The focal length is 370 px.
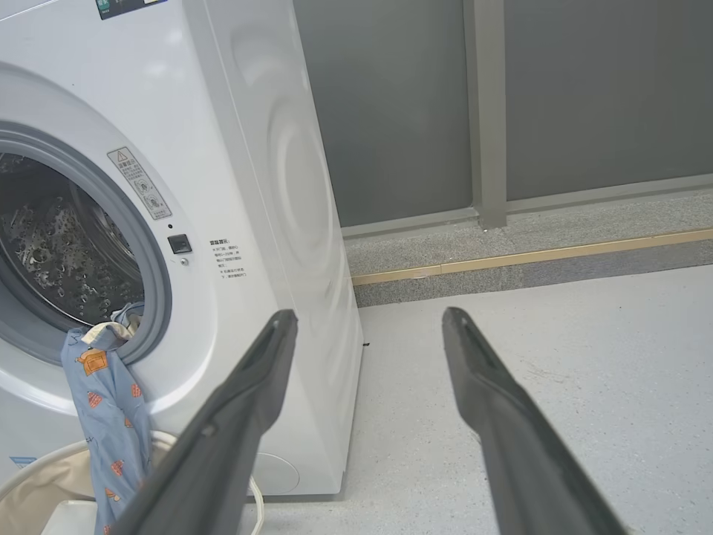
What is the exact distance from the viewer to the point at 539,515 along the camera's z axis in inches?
2.33

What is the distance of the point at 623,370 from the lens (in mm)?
728

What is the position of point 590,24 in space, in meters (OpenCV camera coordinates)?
(0.676, -0.707, 1.005)

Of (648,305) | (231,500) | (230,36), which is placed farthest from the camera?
(648,305)

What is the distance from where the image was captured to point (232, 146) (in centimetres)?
37.1

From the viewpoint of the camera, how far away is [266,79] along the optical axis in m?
0.47

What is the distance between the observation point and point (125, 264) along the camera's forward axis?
59.4cm

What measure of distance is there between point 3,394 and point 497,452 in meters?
0.77

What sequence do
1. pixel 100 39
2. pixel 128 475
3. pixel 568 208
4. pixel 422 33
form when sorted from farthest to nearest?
pixel 568 208
pixel 422 33
pixel 128 475
pixel 100 39

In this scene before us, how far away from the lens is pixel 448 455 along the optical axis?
0.64 metres

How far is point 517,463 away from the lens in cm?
6.7

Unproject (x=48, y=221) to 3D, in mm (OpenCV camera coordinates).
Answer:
(-480, -71, 572)

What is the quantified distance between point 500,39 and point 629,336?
84.5cm

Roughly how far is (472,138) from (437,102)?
0.16m

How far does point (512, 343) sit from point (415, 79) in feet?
2.66

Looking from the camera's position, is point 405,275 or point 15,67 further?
point 405,275

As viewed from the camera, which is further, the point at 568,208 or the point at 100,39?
the point at 568,208

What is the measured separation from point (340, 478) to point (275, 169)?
499 millimetres

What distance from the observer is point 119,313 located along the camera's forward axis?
1.712 feet

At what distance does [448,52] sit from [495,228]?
0.56m

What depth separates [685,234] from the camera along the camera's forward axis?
96.9 cm

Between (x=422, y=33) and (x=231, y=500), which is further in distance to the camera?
(x=422, y=33)

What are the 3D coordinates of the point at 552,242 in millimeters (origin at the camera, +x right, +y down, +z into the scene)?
(575, -73, 1054)
